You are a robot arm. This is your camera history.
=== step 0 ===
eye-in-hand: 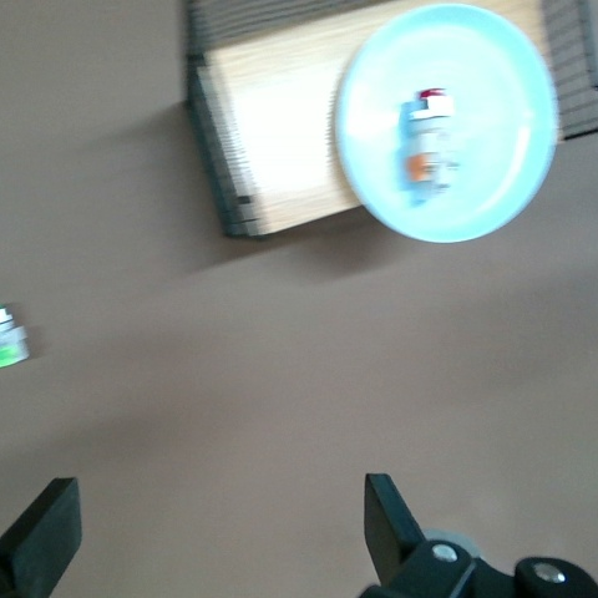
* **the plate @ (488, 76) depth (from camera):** 40.3 cm
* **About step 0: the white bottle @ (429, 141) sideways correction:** 14.8 cm right
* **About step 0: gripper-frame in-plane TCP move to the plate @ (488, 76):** 20.7 cm right and 23.2 cm up
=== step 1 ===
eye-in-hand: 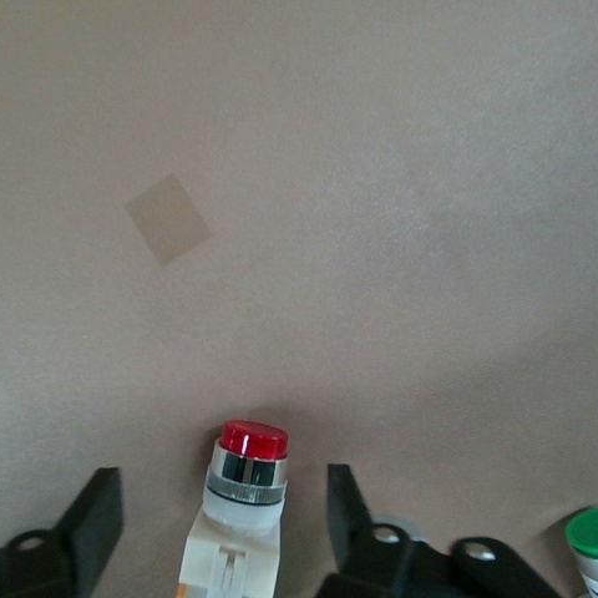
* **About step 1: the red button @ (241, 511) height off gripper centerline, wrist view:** 0.4 cm down
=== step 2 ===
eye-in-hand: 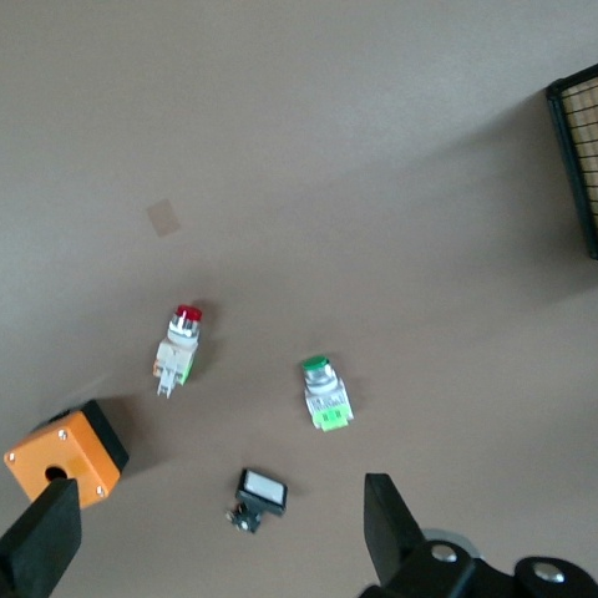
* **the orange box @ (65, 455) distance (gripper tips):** 32.1 cm
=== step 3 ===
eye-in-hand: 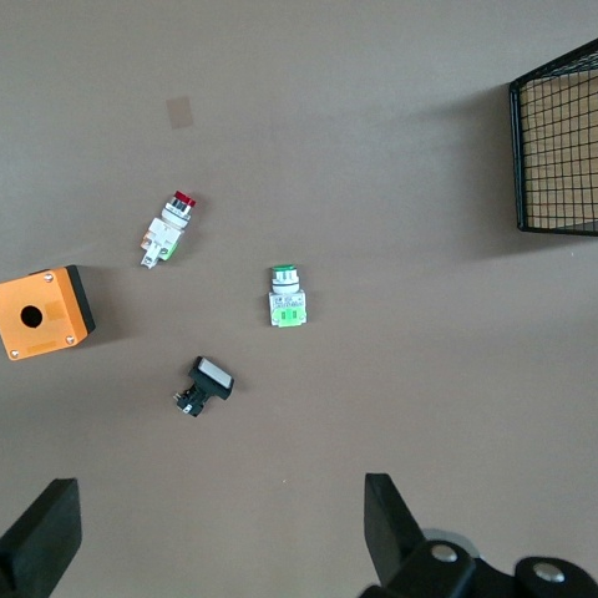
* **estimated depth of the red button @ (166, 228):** 48.7 cm
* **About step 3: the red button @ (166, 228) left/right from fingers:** 8.0 cm left
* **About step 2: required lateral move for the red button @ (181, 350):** Left
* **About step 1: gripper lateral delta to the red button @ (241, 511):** 0.6 cm right
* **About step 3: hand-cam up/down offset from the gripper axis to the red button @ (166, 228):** 11.0 cm up
